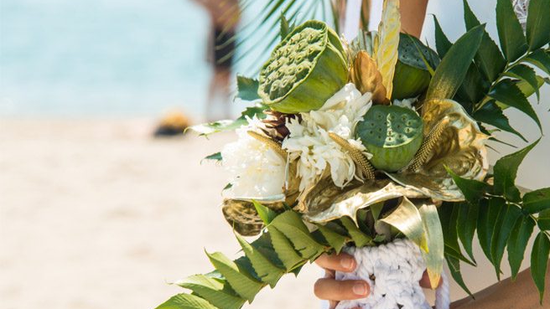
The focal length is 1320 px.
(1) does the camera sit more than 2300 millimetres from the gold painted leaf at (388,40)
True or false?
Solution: false
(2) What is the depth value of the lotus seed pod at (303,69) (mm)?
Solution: Depth: 972 millimetres.
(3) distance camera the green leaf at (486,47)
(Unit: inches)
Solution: 40.5 inches, roughly.
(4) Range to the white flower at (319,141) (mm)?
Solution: Around 984 millimetres.
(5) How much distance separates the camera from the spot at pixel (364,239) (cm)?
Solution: Estimated at 102.8 centimetres.
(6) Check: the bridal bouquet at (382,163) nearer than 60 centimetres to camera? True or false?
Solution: false
